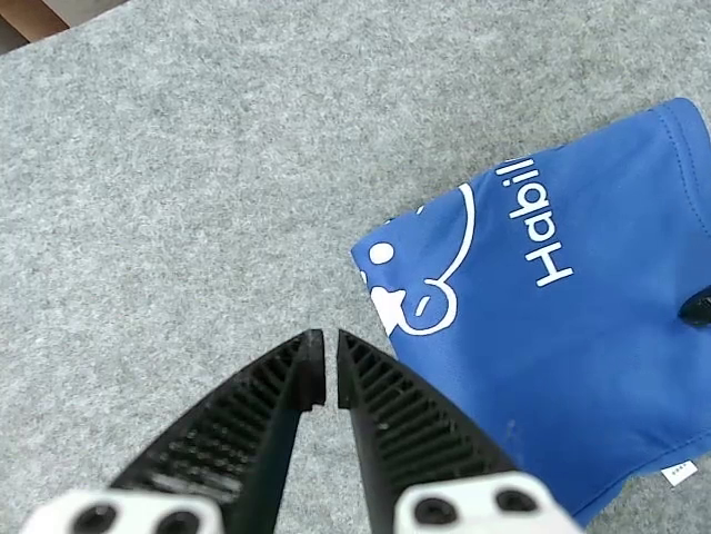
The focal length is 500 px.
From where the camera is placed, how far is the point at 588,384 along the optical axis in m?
0.233

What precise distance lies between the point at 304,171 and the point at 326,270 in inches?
2.22

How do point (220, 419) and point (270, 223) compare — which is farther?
point (270, 223)

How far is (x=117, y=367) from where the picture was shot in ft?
0.868

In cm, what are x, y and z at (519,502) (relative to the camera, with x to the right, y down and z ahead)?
(2.7, 3.6, 7.6)

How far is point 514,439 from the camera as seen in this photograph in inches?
9.05

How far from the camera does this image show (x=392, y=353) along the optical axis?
10.08 inches

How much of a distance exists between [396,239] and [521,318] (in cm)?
7.0

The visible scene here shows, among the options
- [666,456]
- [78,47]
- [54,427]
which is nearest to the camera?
[666,456]

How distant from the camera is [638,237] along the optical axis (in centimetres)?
24.2

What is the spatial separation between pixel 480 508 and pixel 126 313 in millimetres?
239

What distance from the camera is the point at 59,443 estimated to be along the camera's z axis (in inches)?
10.20

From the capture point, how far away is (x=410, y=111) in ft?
0.910

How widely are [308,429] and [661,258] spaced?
0.617ft

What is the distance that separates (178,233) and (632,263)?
0.230 metres

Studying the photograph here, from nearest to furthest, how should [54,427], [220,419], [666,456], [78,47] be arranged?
[220,419] → [666,456] → [54,427] → [78,47]

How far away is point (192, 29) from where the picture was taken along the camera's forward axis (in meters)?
0.299

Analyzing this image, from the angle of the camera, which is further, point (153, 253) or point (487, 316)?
point (153, 253)

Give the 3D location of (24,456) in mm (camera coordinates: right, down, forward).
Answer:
(-162, 100, 259)

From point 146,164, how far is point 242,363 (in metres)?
0.125

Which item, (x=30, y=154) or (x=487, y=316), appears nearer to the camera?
(x=487, y=316)

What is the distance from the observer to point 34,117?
298 mm

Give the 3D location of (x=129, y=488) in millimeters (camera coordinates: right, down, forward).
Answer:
(-33, 35, 78)
